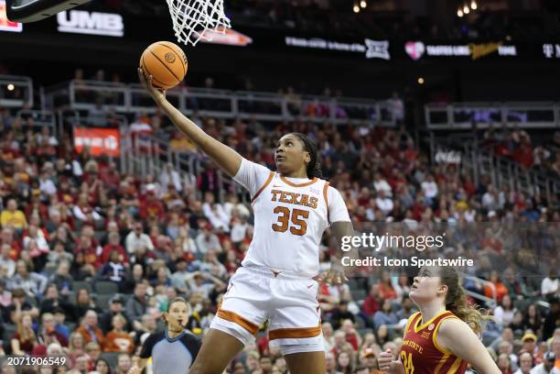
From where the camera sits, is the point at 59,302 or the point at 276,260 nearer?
the point at 276,260

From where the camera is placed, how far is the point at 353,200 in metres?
20.5

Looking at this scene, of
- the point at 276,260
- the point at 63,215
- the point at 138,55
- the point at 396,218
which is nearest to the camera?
the point at 276,260

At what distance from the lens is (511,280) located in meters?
17.3

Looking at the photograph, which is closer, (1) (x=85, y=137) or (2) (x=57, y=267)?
(2) (x=57, y=267)

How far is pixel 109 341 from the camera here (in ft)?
43.5

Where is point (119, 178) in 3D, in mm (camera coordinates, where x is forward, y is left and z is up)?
(18984, 3048, 165)

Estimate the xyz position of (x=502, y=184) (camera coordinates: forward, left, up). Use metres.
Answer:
(24.88, -5.54, 0.06)

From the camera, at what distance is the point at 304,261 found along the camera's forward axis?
6.19m

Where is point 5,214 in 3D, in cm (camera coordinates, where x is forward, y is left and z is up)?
(1588, 437, -43)

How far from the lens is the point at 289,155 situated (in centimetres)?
639

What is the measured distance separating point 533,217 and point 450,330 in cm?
1744

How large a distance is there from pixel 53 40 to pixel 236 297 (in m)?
18.5

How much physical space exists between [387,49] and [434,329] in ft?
73.5

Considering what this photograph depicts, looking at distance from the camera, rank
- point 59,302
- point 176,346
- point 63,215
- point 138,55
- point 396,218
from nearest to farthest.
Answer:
point 176,346
point 59,302
point 63,215
point 396,218
point 138,55

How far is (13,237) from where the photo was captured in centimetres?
1519

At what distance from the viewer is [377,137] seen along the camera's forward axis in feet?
84.0

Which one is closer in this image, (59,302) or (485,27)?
(59,302)

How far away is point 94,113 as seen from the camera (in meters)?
21.6

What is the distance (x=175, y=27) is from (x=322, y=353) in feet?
9.38

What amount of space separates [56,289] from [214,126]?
935 cm

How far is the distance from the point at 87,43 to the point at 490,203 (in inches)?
399

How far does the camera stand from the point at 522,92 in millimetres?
32281
